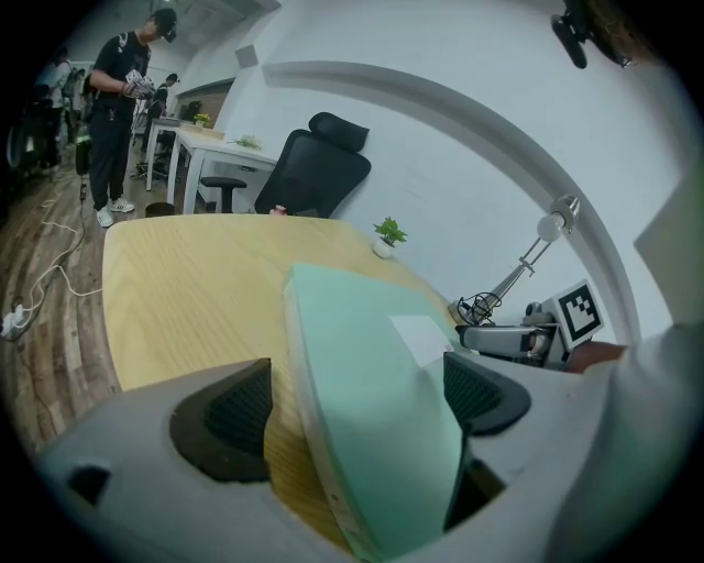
(1) Find the book. Give the pixel, then the depth in inches.
Solution: (x=363, y=342), 4.7 inches
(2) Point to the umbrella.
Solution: I can't find the umbrella in this picture.
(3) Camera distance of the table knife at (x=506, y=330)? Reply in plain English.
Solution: I can't spot any table knife.
